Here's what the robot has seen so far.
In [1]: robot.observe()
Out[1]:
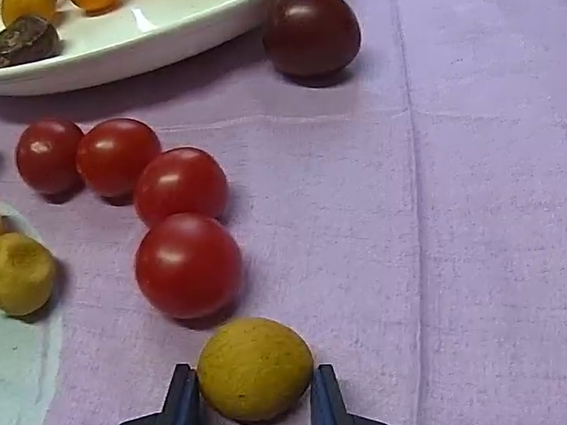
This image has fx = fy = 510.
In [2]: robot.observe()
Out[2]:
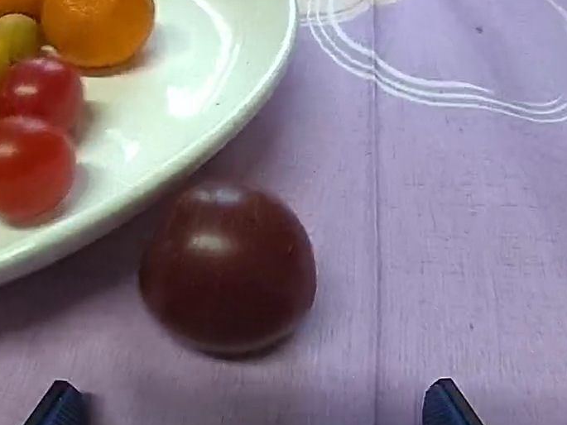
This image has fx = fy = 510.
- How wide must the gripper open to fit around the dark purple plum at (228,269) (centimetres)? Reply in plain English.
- The breadth of the dark purple plum at (228,269) is about 3.9 centimeters.
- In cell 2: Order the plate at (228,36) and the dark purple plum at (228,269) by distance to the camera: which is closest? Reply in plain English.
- For the plate at (228,36) versus the dark purple plum at (228,269), closer to the camera is the dark purple plum.
